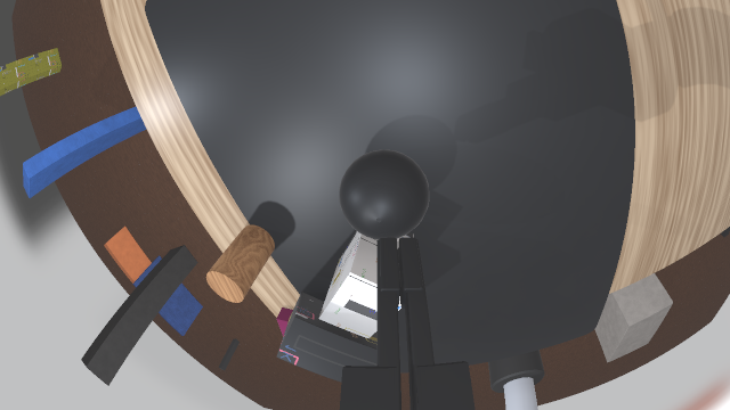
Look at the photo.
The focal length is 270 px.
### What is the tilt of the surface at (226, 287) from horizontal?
0 degrees

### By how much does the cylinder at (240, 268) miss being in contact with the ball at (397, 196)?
9.9 cm

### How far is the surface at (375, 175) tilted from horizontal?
50 degrees

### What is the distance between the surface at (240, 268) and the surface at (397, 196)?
14.2 cm

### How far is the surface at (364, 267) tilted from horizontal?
90 degrees

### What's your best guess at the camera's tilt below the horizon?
58 degrees

